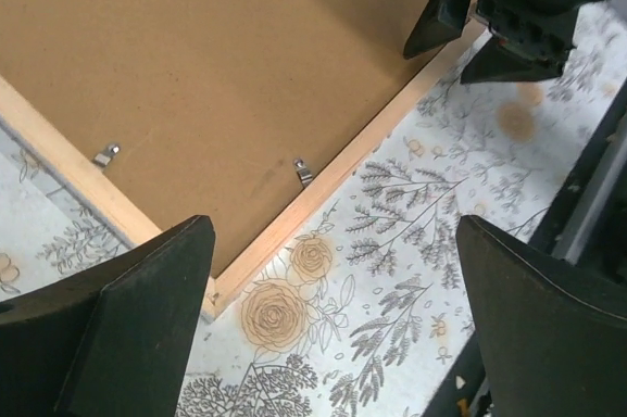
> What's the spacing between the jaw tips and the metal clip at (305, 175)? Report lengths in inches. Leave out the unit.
6.4
